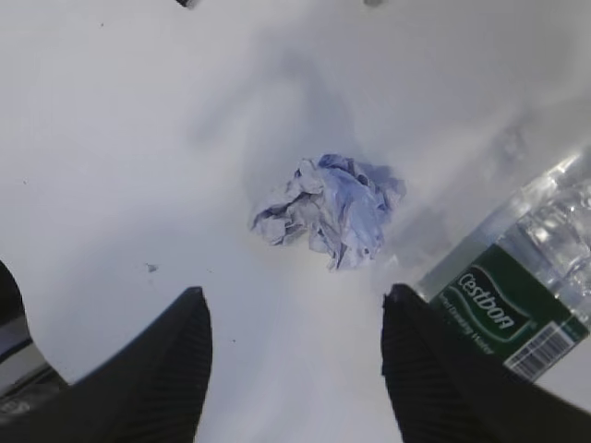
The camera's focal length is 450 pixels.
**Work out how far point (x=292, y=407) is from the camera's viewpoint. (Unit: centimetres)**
Around 29.1 centimetres

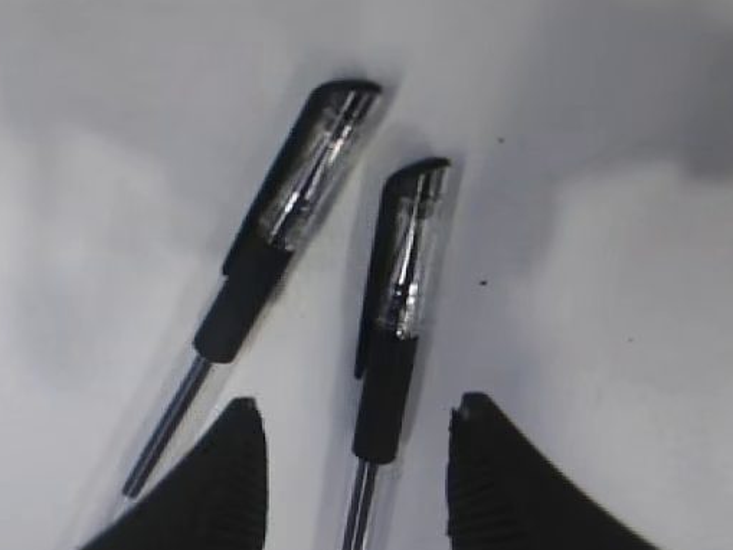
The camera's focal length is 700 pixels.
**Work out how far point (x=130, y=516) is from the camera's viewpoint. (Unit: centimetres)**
Around 8.2 centimetres

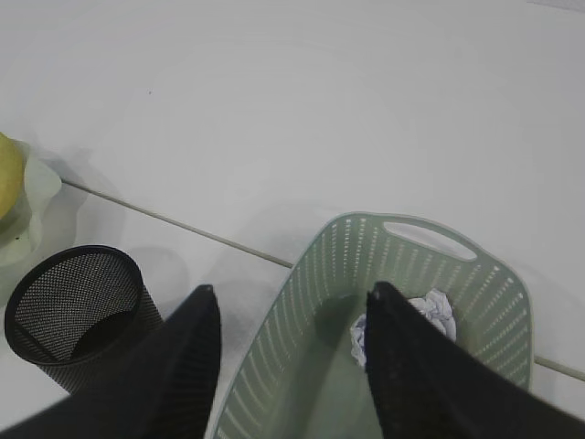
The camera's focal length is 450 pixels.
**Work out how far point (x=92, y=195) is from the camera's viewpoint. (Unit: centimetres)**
Around 47.8 centimetres

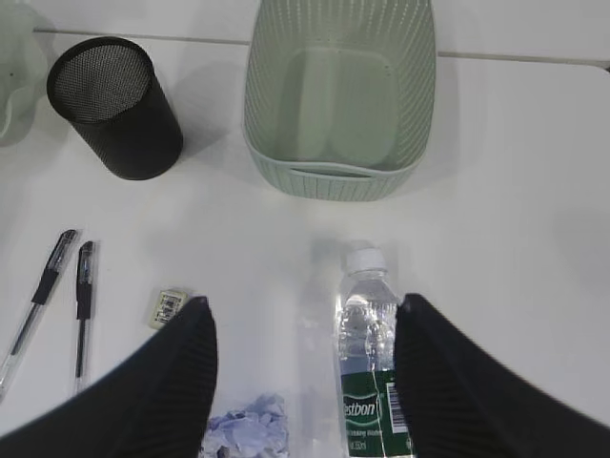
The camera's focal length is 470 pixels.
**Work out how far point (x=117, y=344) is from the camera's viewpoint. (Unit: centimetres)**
Around 39.3 centimetres

